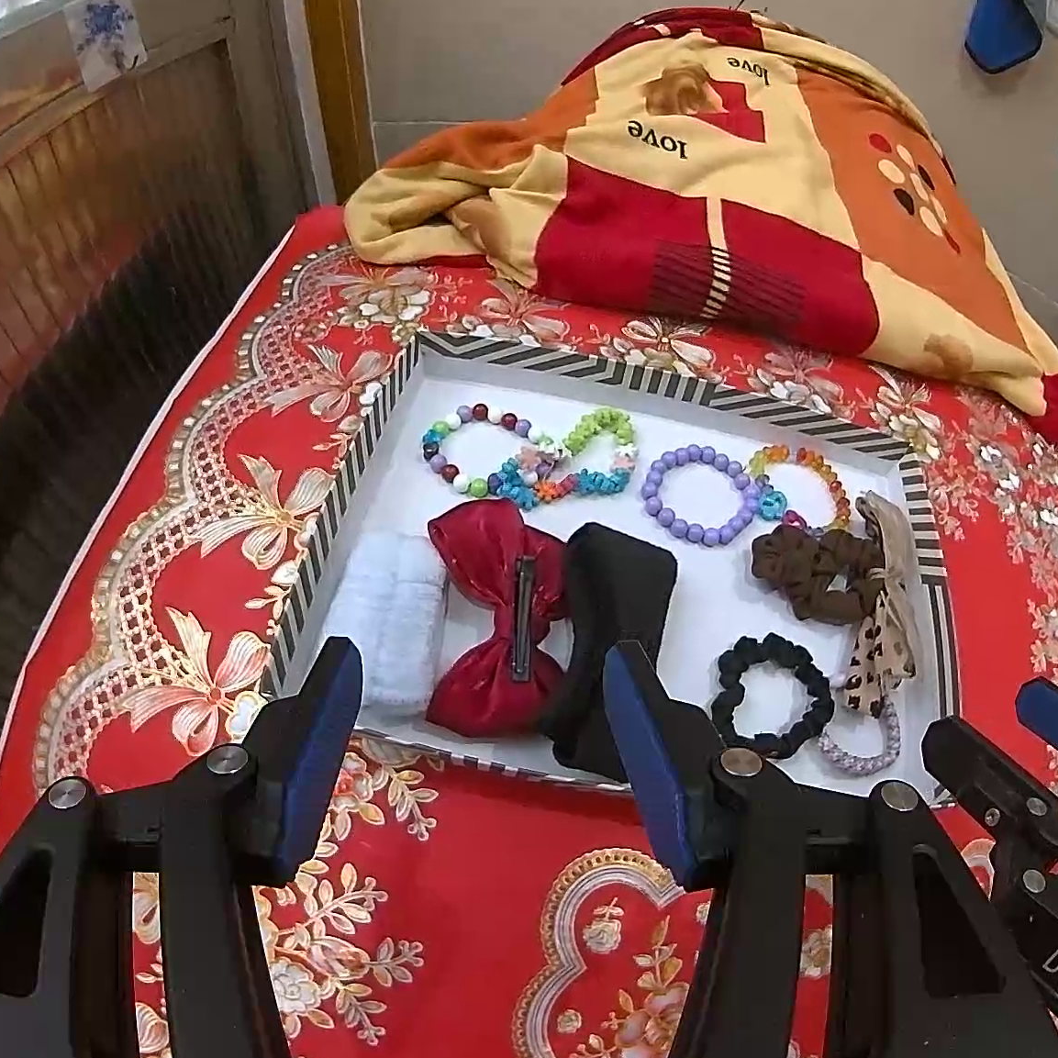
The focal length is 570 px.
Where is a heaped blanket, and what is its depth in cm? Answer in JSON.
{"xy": [718, 165], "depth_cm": 38.2}
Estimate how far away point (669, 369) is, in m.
0.363
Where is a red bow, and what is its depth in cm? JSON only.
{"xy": [484, 542], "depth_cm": 25.2}
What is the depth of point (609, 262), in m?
0.368
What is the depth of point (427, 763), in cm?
23.1
